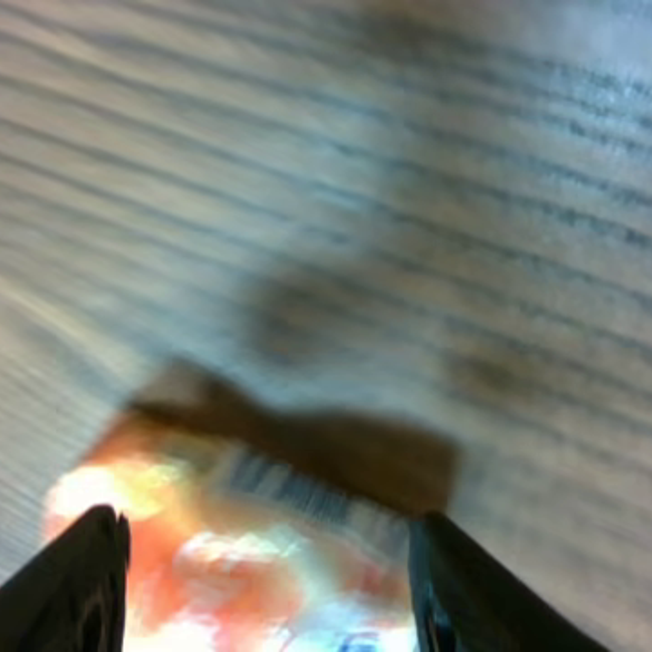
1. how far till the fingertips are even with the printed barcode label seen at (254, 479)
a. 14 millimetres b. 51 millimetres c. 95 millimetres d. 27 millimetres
d.
